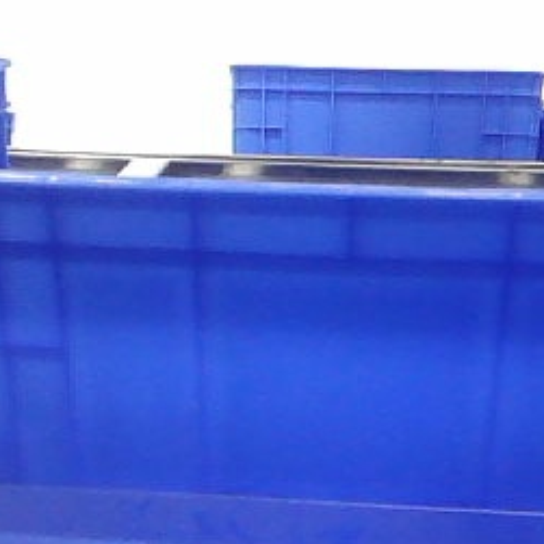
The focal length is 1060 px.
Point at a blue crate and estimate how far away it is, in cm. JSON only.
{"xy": [404, 113], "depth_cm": 147.7}
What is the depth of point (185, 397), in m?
0.51
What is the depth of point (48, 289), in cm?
49.3
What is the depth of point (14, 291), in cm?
49.5
